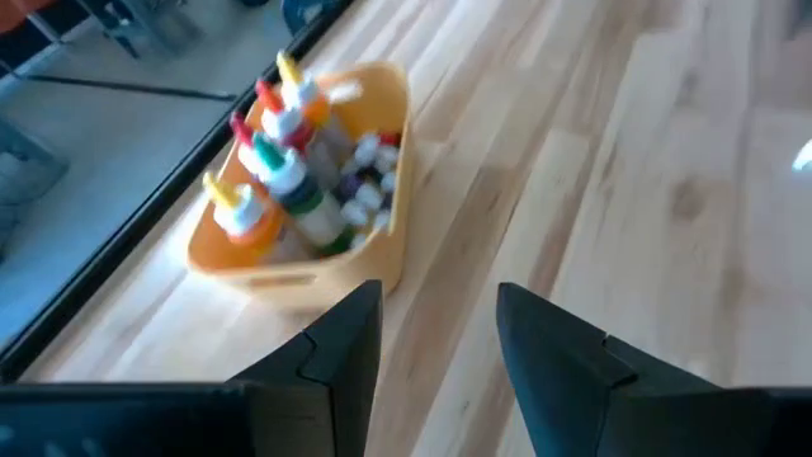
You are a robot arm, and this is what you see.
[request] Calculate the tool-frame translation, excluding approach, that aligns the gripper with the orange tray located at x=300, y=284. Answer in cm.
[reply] 8 centimeters to the left, then 7 centimeters down
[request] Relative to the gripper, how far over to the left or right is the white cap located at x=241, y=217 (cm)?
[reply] 12 centimeters to the left
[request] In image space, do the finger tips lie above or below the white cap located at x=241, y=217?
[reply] below
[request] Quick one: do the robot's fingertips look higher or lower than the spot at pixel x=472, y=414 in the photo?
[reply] higher
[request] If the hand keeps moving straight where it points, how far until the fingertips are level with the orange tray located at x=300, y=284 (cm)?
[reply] 14 centimeters
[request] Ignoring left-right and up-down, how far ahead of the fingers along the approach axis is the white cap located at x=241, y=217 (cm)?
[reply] 15 centimeters
